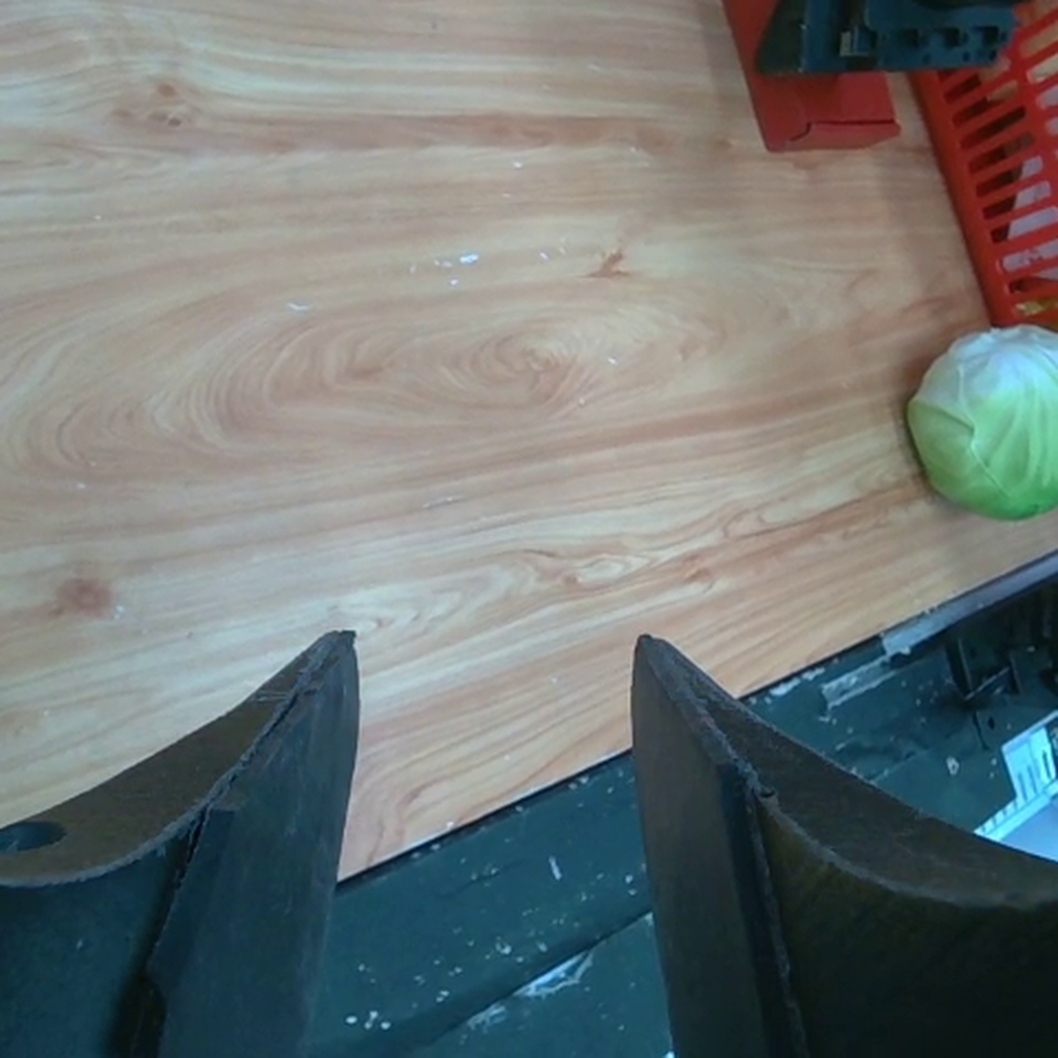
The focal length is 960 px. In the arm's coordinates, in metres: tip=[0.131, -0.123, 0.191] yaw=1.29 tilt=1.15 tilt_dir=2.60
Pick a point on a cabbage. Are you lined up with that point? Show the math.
Cabbage: pixel (1008, 408)
Where the gripper would land if lowered straight down: (200, 680)
Gap right in the image ≈ 0.363 m
Gap up in the image ≈ 0.140 m
Image right, in the arm's axes = (cos(yaw), sin(yaw)) = (cos(1.29), sin(1.29)) = (0.277, 0.961)
Image up, in the arm's axes = (-sin(yaw), cos(yaw)) = (-0.961, 0.277)
Move = gap right · image right + gap up · image up = 0.363 · (0.277, 0.961) + 0.140 · (-0.961, 0.277) = (-0.034, 0.388) m
New position = tip + move = (0.131, -0.123) + (-0.034, 0.388) = (0.097, 0.265) m
Length of the move = √((-0.034)² + 0.388²) = 0.389 m
Lined up (within 0.02 m)? 0.389 ≥ 0.02, so no
